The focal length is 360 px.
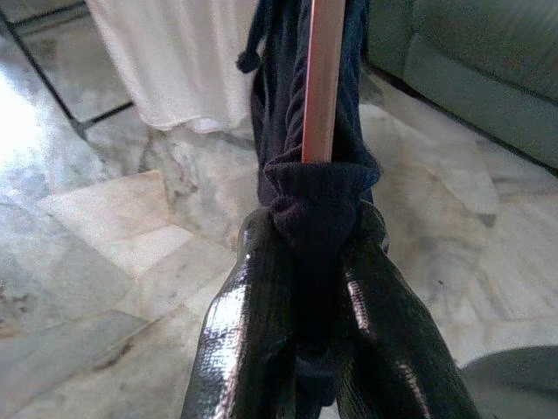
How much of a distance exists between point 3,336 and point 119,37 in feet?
2.391

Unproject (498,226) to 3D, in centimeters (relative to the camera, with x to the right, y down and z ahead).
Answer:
(63.9, 5.1, 100.8)

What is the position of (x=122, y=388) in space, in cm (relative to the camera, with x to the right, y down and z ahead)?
(-33.1, 37.8, 73.3)

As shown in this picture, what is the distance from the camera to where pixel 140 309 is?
2.710 feet

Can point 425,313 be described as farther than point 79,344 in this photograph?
No

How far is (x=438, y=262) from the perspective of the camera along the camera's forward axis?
937mm

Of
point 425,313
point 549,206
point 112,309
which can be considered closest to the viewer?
point 425,313

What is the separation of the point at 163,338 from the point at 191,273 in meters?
0.163

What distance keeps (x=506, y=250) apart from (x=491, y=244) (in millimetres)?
43

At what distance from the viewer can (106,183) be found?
40.36 inches

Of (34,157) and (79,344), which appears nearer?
(79,344)

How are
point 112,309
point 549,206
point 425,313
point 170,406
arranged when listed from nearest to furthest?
1. point 425,313
2. point 170,406
3. point 112,309
4. point 549,206

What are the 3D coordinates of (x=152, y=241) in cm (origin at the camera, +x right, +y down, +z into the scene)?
(-33.4, 8.5, 92.2)

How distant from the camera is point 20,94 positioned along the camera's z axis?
4.068ft

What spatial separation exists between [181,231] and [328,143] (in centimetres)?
91.4

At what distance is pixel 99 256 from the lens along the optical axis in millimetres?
896

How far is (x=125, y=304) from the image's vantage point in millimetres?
830

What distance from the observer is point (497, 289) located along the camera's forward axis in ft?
2.959

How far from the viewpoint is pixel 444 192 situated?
107.6 cm

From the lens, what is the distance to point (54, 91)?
3.342ft

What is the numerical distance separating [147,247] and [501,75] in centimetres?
108.5

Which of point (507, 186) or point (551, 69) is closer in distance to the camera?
point (551, 69)
